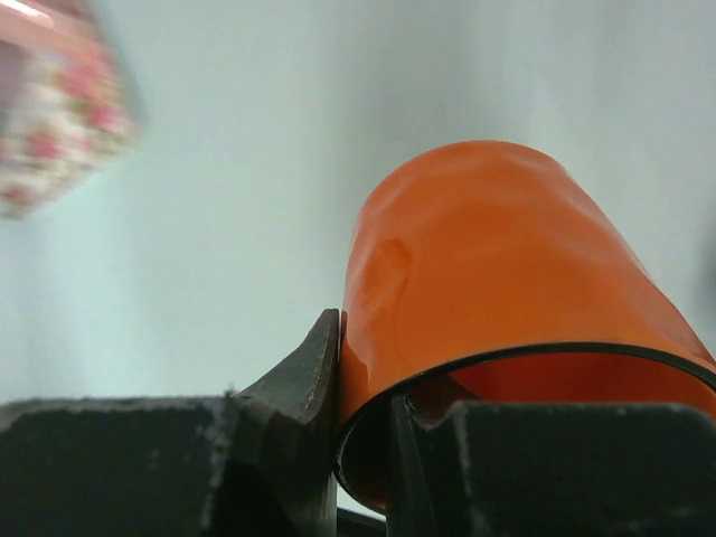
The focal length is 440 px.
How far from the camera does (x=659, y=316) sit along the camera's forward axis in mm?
84

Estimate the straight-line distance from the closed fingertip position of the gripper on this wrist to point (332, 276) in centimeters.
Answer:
19.3

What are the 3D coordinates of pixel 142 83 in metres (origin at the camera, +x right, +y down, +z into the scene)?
(-0.191, -0.163, 0.376)

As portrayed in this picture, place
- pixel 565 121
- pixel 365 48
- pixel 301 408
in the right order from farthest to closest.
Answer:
pixel 365 48 > pixel 565 121 > pixel 301 408

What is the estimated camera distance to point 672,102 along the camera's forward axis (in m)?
0.244

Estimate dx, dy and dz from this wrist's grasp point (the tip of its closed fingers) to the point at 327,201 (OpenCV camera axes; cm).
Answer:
(-2.6, -6.9, 18.2)

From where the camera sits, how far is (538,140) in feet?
0.893

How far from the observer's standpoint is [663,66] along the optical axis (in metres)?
0.242

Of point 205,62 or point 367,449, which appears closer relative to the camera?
point 367,449

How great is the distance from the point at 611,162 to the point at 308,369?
0.246 metres

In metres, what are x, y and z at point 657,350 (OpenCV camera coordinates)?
(0.052, 0.014, 0.077)

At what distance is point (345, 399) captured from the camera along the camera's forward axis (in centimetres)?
9.5

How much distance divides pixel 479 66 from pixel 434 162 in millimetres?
187

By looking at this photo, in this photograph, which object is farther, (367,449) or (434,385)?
(367,449)

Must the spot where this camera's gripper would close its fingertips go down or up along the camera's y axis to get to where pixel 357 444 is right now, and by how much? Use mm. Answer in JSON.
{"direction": "down", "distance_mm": 27}

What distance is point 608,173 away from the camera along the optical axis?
0.261 meters

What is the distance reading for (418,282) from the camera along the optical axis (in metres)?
0.093

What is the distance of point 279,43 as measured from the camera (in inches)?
12.76

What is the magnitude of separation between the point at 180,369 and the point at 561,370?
1.232 ft

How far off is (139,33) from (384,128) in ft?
0.781

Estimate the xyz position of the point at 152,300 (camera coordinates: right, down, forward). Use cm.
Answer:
(-20.2, 2.8, 41.8)

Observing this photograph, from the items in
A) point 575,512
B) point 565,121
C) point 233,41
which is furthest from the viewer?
point 233,41

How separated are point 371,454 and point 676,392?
0.076 meters

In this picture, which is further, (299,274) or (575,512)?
(299,274)

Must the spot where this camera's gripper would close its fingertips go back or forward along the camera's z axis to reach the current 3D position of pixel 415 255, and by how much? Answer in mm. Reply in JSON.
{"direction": "back", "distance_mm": 51}

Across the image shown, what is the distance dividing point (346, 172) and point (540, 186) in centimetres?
22.5

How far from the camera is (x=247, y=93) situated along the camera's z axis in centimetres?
34.1
